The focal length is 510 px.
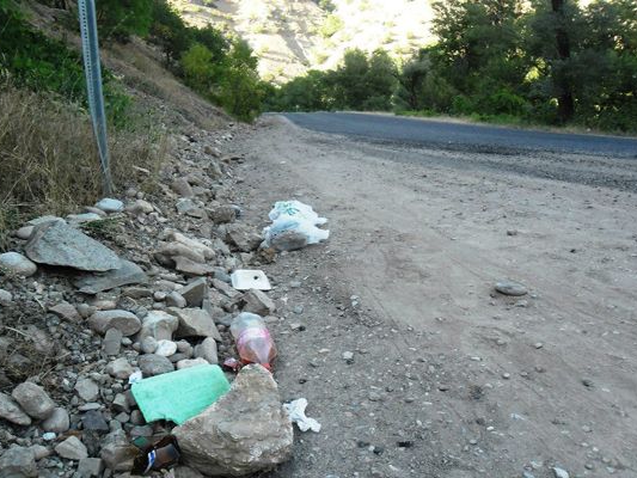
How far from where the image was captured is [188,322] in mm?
2754

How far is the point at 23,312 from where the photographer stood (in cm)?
234

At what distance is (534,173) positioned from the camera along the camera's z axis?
21.8ft

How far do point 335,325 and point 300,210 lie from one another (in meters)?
1.90

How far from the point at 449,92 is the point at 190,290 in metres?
28.8

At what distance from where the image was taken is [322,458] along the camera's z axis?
2.07 meters

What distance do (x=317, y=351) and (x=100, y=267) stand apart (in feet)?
4.26

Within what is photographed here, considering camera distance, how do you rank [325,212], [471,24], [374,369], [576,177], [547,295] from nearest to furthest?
1. [374,369]
2. [547,295]
3. [325,212]
4. [576,177]
5. [471,24]

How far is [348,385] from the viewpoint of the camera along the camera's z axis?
8.20 ft

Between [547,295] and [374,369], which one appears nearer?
[374,369]

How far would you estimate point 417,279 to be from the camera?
11.6 feet

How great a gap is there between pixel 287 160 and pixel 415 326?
5.98 meters

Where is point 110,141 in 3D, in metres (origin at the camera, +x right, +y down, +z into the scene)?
(-1.77, -0.83, 4.29)

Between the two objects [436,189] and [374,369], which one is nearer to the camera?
[374,369]

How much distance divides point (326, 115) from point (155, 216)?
2378cm

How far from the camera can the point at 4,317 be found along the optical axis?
226cm

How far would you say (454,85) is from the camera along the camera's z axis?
30901 mm

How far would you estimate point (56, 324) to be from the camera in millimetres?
2405

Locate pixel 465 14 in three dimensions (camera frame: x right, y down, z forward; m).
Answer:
(8.94, -13.66, 31.38)

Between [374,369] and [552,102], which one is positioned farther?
[552,102]

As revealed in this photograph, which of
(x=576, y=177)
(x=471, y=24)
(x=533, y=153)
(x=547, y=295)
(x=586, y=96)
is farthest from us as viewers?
(x=471, y=24)

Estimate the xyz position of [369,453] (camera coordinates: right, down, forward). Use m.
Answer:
(0.21, 0.87, 2.08)

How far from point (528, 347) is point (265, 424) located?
1455 millimetres
